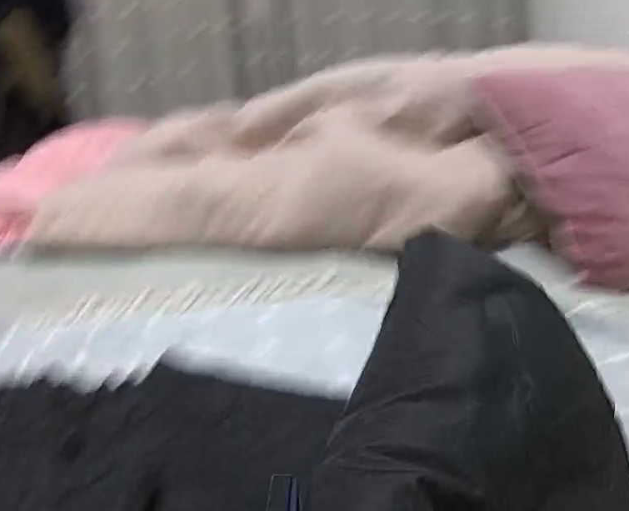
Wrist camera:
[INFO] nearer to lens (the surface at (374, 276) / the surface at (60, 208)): surface at (374, 276)
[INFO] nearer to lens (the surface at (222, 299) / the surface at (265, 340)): surface at (265, 340)
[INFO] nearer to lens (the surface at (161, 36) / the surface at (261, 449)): surface at (261, 449)
